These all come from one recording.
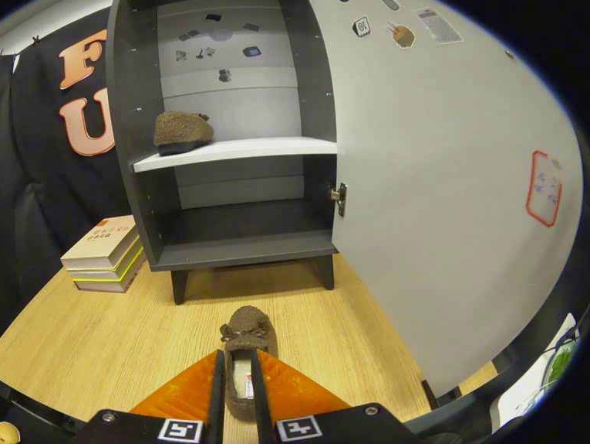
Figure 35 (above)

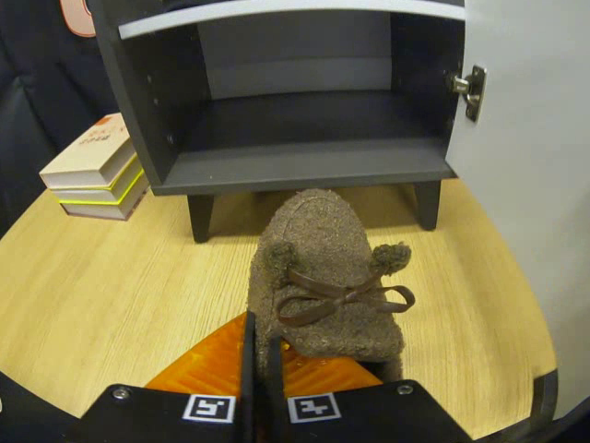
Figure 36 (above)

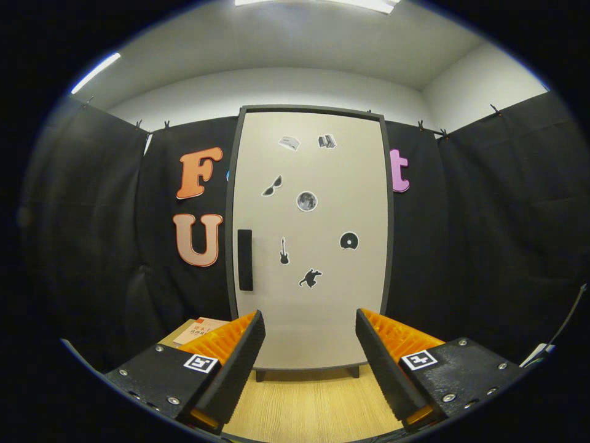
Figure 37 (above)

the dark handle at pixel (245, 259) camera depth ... 39.3 cm.
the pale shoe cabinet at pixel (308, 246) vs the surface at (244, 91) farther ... The surface at (244, 91).
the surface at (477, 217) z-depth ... 67.1 cm.
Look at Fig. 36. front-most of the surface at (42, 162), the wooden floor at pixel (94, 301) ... The wooden floor at pixel (94, 301).
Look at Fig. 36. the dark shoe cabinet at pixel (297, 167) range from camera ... 31.7 cm.
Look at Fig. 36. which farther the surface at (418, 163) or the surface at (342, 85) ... The surface at (342, 85).
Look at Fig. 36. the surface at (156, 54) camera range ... 26.6 cm.
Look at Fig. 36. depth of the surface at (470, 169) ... 25.7 cm.
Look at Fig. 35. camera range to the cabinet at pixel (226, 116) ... 57.4 cm.
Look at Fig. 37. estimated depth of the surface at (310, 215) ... 41.5 cm.
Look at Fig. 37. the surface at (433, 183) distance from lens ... 95.5 cm.
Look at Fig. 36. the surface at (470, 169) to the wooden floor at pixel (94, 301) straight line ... 46.8 cm.
